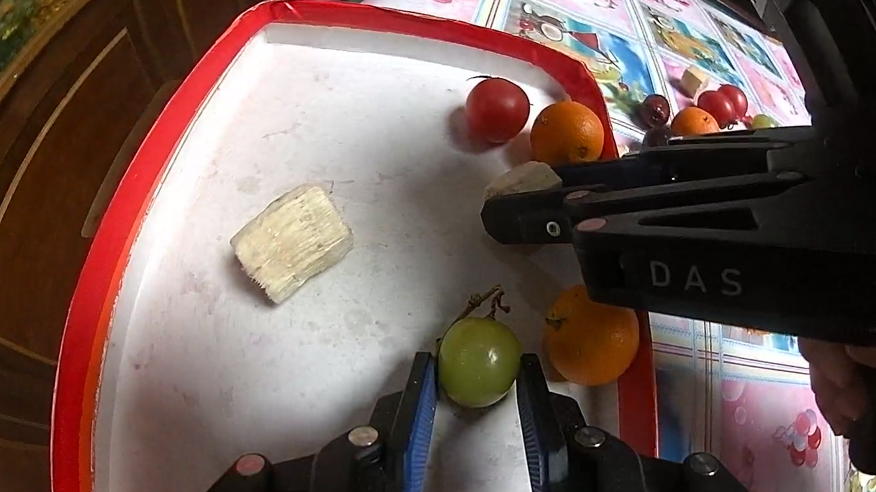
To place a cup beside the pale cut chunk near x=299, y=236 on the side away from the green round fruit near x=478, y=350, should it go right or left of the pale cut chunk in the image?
left
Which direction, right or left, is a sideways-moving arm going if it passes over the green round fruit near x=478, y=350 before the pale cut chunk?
left
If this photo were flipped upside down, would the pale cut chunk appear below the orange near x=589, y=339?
yes
